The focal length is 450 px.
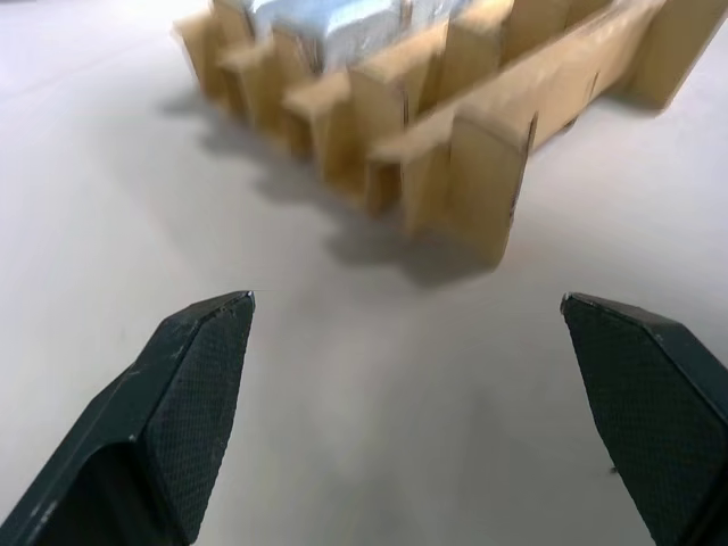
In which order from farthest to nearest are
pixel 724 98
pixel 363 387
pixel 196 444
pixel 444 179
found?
pixel 724 98
pixel 444 179
pixel 363 387
pixel 196 444

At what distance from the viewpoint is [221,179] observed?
0.601ft

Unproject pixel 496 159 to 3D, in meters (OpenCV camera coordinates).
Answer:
(0.038, -0.033, 0.129)

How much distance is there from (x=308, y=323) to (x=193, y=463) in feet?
0.225

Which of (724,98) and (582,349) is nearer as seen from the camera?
(582,349)

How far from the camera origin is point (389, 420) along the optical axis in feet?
0.377

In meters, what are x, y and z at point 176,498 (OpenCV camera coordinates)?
(-0.027, 0.033, 0.063)

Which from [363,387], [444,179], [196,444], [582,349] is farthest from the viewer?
[444,179]

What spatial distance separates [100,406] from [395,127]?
0.122 m

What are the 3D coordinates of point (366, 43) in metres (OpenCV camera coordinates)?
(0.001, -0.091, 0.175)

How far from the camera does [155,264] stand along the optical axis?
15.3 cm

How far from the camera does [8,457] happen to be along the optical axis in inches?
4.27

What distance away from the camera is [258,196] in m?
0.176

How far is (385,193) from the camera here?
0.158 m

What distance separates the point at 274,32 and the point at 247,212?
0.246 feet

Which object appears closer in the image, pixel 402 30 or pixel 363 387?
pixel 363 387

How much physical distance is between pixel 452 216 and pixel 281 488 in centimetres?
10.1

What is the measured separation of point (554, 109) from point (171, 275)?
160 mm

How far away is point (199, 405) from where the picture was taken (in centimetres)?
7.2

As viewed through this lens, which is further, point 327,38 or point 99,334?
point 327,38

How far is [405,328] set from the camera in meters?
0.133

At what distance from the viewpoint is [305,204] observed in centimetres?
17.2

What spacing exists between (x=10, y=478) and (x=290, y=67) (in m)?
0.160
